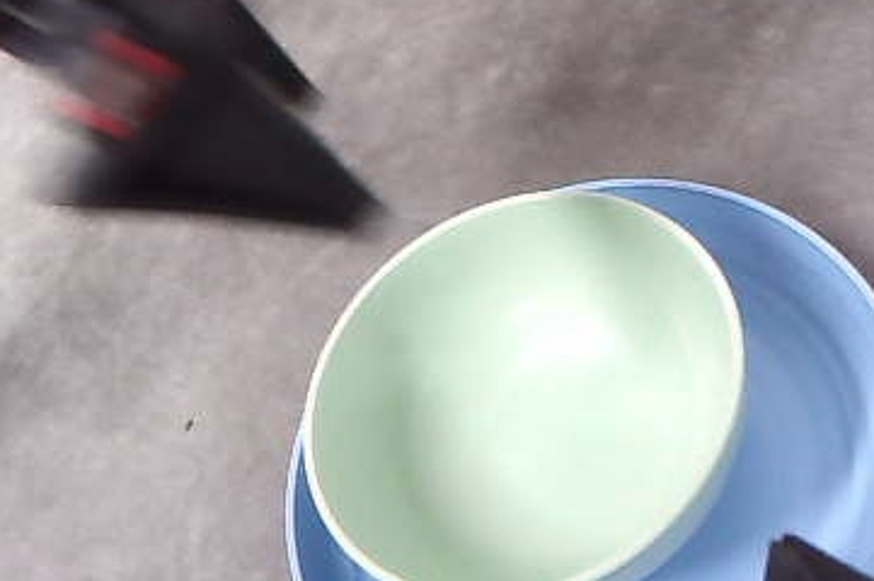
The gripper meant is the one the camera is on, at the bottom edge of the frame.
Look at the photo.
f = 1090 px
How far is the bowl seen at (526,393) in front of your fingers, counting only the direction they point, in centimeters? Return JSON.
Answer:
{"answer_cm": 23.4}
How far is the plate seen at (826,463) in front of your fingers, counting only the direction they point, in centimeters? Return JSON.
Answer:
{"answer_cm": 17.6}
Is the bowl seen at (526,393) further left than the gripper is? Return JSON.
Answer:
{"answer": false}
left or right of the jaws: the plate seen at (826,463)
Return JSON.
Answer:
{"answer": "right"}
